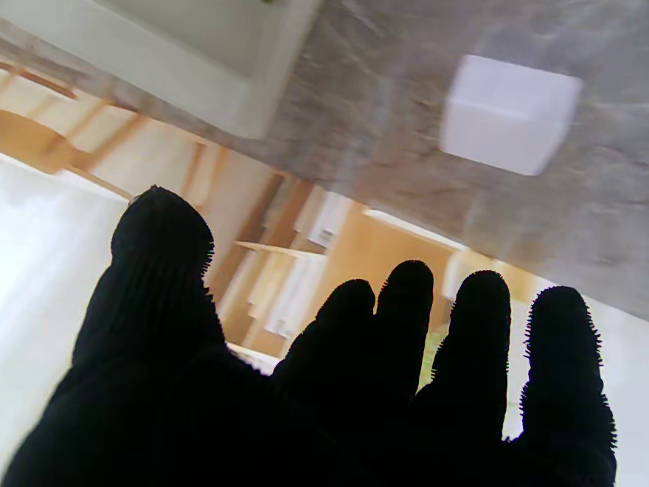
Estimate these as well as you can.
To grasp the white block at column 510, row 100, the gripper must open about 2 in.
